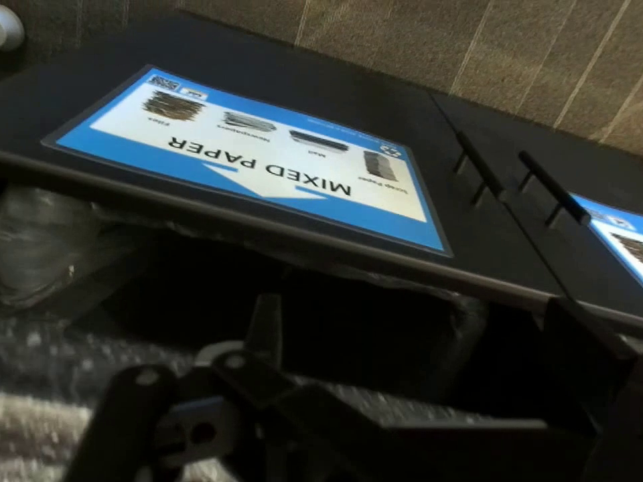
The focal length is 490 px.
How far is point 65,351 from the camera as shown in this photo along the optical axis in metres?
0.175

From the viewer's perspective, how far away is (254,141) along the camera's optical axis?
428mm

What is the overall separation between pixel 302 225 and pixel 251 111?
0.211m

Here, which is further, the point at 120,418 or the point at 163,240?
the point at 163,240

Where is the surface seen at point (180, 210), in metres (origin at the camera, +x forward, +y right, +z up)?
(0.320, -0.092, 0.020)

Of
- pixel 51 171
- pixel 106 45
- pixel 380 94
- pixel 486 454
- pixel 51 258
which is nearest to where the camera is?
pixel 486 454

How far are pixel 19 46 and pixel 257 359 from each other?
1.078 metres

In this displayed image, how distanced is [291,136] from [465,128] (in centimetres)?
34.3

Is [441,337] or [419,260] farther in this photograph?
[441,337]

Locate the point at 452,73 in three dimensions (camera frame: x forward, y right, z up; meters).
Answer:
(0.931, 0.247, 0.318)

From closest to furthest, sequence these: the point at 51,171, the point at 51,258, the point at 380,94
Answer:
the point at 51,171 < the point at 51,258 < the point at 380,94

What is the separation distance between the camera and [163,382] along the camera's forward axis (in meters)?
0.100

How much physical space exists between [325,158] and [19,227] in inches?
9.73

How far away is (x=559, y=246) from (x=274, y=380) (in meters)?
0.406

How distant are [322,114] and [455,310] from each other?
28.8 centimetres

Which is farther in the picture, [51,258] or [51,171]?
[51,258]

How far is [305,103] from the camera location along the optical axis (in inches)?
22.80

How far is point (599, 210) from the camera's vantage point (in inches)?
22.47

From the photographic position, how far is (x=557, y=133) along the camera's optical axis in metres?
0.922

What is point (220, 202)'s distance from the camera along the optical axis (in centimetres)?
32.6

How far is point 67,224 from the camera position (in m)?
0.363

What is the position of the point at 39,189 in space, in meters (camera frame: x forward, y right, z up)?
(0.330, -0.189, 0.035)

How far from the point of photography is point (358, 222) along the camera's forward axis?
14.19 inches
